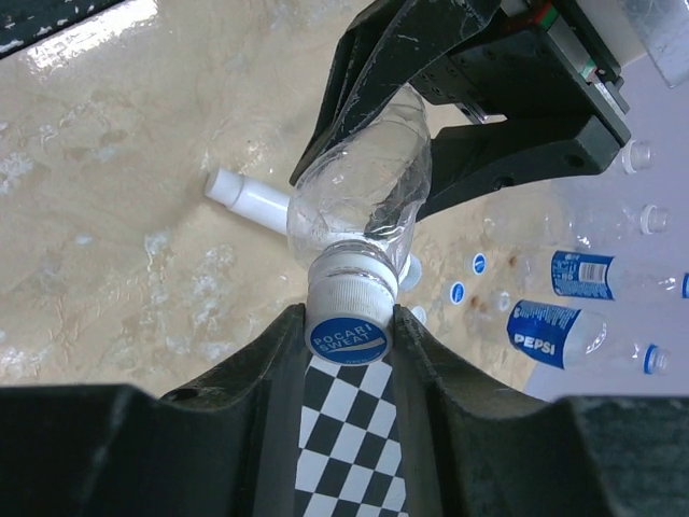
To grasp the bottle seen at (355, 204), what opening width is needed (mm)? 50 mm
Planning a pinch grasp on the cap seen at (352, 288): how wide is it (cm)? 2.7 cm
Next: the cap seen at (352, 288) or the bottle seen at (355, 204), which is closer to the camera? the cap
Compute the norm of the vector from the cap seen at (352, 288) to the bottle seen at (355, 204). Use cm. 3.7 cm
